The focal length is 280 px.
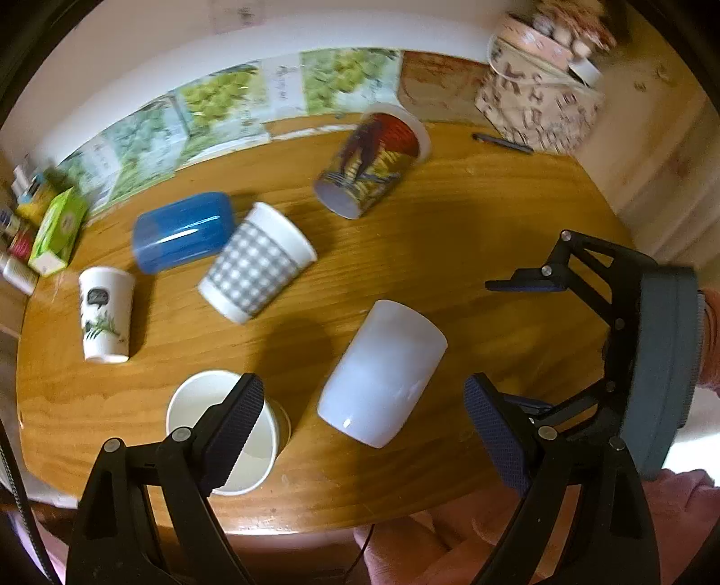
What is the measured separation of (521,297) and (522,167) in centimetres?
23.2

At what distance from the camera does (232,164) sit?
31.0cm

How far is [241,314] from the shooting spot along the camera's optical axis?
197 millimetres

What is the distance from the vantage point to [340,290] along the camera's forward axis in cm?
24.7

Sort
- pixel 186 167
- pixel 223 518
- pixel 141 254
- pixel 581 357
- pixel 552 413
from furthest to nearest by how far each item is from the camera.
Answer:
pixel 186 167 > pixel 581 357 > pixel 141 254 > pixel 223 518 > pixel 552 413

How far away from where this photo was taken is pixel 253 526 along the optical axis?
0.535 feet

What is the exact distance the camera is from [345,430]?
0.510 feet

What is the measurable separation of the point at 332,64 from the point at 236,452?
1.535 feet

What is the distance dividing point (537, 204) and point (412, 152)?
0.647ft

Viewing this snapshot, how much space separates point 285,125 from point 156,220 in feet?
0.817

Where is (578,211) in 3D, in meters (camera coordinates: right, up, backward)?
(0.337, 0.138, -0.312)

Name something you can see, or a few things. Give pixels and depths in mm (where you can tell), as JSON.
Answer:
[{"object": "picture-printed cup", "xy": [369, 164], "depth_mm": 230}, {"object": "patterned box", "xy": [540, 108], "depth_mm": 274}, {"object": "white leaf-print cup", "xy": [106, 315]}, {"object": "wooden table", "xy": [450, 252], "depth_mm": 267}, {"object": "blue cup", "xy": [185, 236], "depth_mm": 213}, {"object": "white paper cup", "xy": [257, 454], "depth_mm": 126}]

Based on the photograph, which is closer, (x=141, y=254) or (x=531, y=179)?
(x=141, y=254)

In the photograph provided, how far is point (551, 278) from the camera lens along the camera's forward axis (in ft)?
0.465

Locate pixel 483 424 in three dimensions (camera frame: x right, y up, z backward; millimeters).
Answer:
(46, -46, -89)

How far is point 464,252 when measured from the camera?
268 millimetres

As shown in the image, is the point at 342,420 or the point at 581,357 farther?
the point at 581,357

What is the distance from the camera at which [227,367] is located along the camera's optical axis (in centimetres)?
21.6
